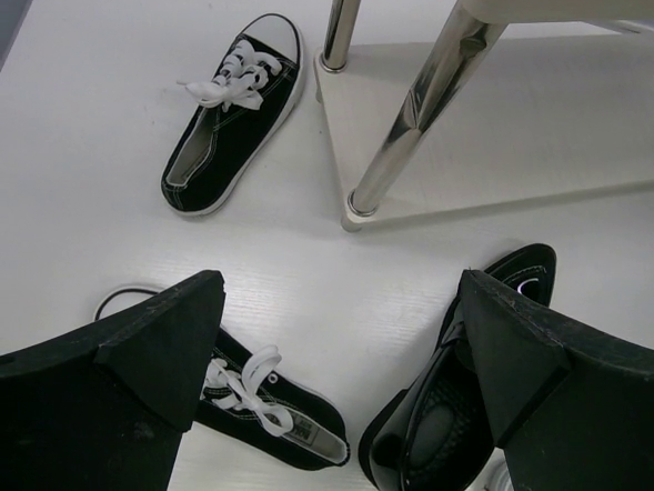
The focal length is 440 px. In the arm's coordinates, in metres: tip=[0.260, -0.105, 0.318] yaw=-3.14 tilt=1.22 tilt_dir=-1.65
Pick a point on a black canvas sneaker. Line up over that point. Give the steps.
Black canvas sneaker: pixel (255, 90)
Going straight down, the gripper lands at: (292, 343)
Gap right in the image ≈ -0.051 m
Gap up in the image ≈ 0.245 m
Image right, in the arm's axes = (cos(yaw), sin(yaw)) = (cos(-3.14), sin(-3.14)) = (-1.000, -0.002)
Image up, in the arm's axes = (-sin(yaw), cos(yaw)) = (0.002, -1.000)
Move = gap right × image right + gap up × image up = -0.051 × (-1.000, -0.002) + 0.245 × (0.002, -1.000) = (0.051, -0.245) m
Goal = tip + move = (0.260, -0.105) + (0.051, -0.245) = (0.311, -0.350) m
Distance to move = √(0.051² + (-0.245)²) = 0.250 m
Already lined up (within 0.02 m)? 0.250 ≥ 0.02, so no
